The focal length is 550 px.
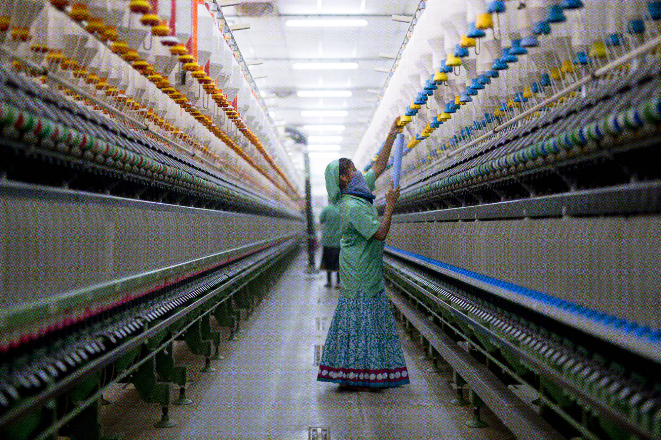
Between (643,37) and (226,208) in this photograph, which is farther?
(226,208)

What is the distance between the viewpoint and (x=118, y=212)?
2688 millimetres

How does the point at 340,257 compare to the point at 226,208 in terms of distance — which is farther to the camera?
the point at 226,208

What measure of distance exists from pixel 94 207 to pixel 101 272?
29 cm

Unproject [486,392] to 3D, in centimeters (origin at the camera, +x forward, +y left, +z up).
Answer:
(295, -84, -93)

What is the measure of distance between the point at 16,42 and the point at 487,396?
2.89 metres

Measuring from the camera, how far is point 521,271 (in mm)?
2520

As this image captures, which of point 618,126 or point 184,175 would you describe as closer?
point 618,126

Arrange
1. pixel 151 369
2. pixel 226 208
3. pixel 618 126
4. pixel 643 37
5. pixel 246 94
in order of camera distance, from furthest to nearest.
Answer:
pixel 226 208, pixel 246 94, pixel 151 369, pixel 643 37, pixel 618 126

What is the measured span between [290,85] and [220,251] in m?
8.58

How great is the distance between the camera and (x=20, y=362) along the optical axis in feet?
5.80

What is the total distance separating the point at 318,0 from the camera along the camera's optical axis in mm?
8461

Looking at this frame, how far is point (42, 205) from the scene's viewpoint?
196 cm

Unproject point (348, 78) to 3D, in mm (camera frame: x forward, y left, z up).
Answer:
(12750, -420, 3312)

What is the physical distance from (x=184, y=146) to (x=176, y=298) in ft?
7.05

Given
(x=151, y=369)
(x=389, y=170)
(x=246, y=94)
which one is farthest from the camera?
(x=389, y=170)

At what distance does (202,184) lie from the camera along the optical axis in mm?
4445

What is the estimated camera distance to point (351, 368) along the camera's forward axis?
3.99m

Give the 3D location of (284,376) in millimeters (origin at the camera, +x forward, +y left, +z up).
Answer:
(4555, 381, -1307)

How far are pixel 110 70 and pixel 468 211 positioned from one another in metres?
2.34

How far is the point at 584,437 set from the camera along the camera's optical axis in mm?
2262

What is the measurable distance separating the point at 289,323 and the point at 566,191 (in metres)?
4.99

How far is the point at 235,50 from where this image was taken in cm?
520
